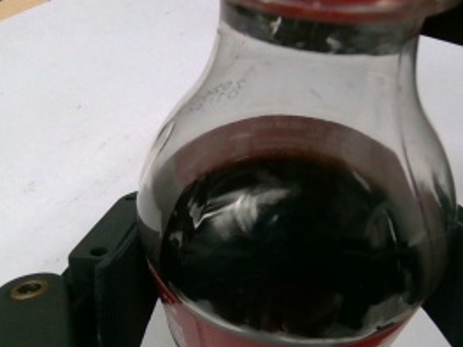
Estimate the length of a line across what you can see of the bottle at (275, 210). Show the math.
Actual size ≈ 6.8 cm
Edge pixels: (139, 210), (455, 210)
Apparent size = 455 - 139 = 316 px
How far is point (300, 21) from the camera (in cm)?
5.4
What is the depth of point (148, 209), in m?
0.08
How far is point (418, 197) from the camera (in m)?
0.07
